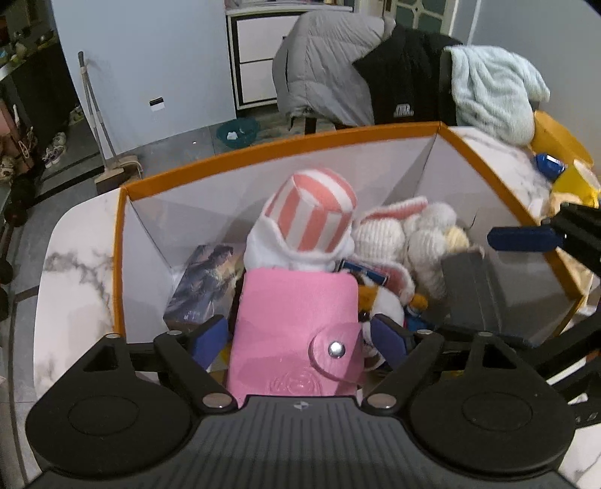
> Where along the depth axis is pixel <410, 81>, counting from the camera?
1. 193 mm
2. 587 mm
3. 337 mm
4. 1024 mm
2.
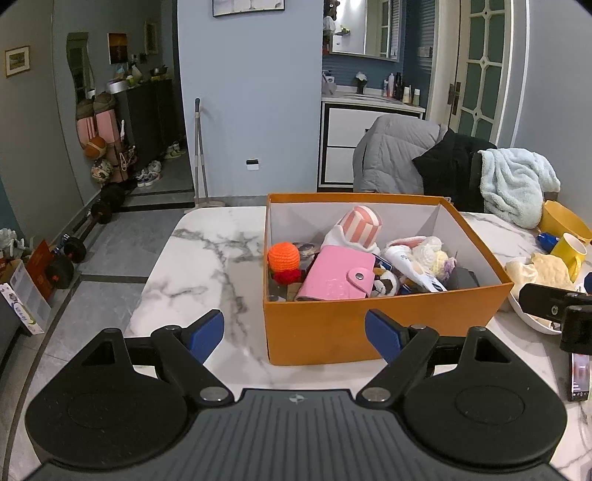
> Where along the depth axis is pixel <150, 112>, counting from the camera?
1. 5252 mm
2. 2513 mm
2.
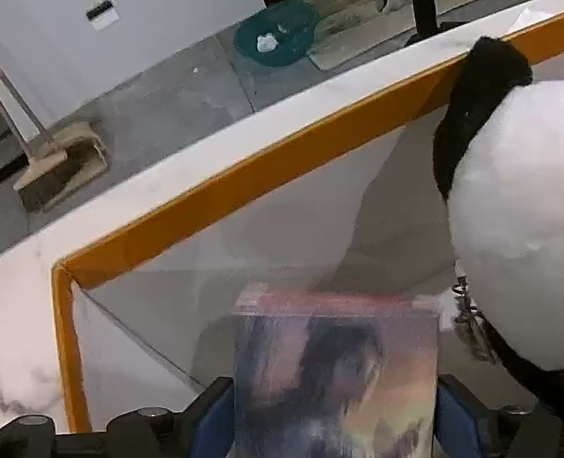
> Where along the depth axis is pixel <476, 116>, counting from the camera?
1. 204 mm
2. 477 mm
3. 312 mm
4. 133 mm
4.
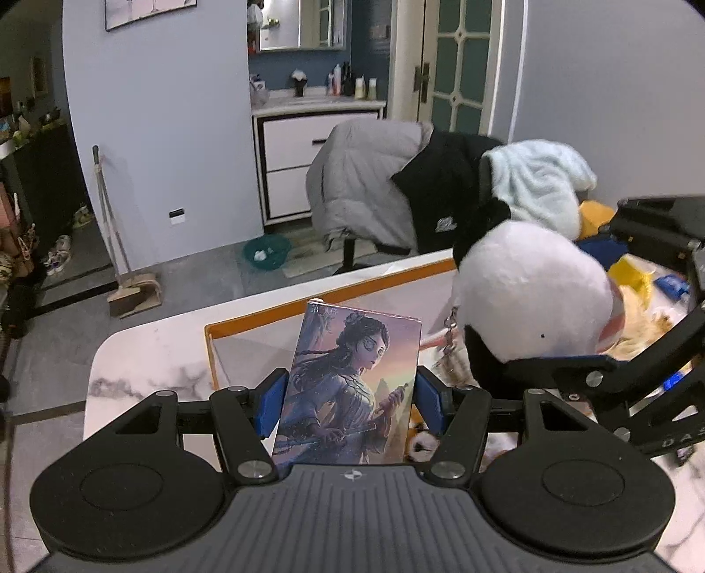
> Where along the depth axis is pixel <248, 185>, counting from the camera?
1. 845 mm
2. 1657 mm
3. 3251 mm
2.
